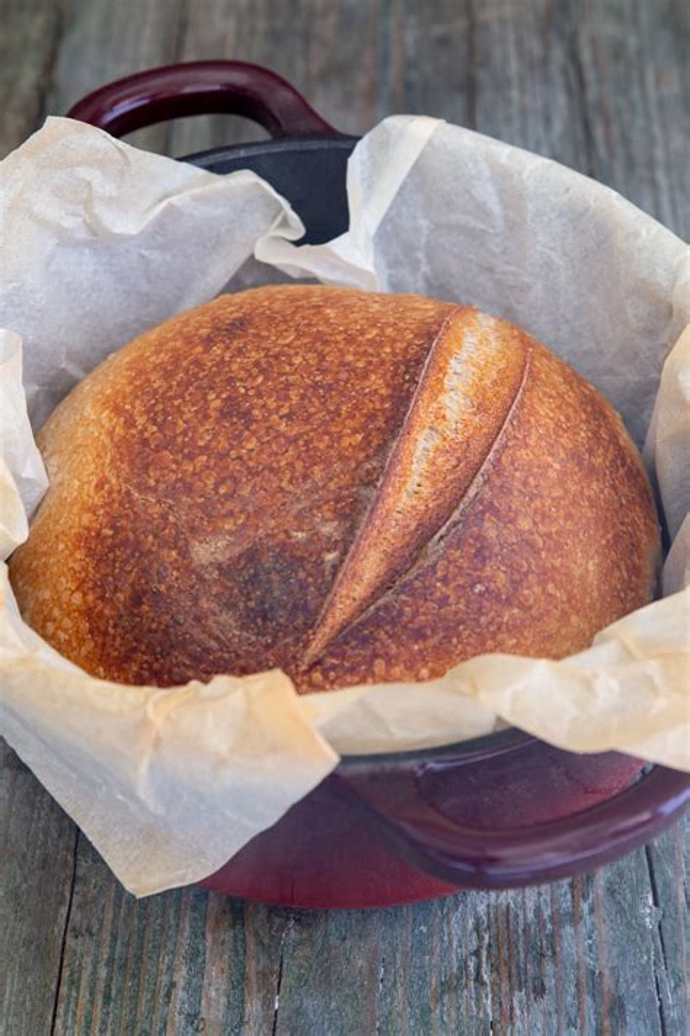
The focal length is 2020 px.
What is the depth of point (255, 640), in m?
0.698
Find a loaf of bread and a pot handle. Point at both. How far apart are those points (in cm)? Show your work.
Loaf of bread: at (334, 496), depth ≈ 70.9 cm
Pot handle: at (514, 842), depth ≈ 62.4 cm
Offset across the image ≈ 12.2 cm
Depth offset = 70.9 − 62.4 = 8.5 cm
Distance = √(offset across the image² + depth offset²) = √(12.2² + 8.5²) = 14.9 cm
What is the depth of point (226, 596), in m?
0.704
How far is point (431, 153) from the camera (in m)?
0.837
